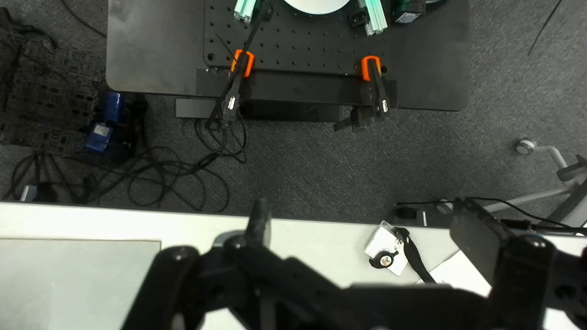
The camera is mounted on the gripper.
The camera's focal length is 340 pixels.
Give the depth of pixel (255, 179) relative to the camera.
About 136.4 centimetres.
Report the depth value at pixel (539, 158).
It's about 146.8 centimetres away.
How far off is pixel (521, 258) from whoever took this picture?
Roughly 10.0 centimetres from the viewpoint.
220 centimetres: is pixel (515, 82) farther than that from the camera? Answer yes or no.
no
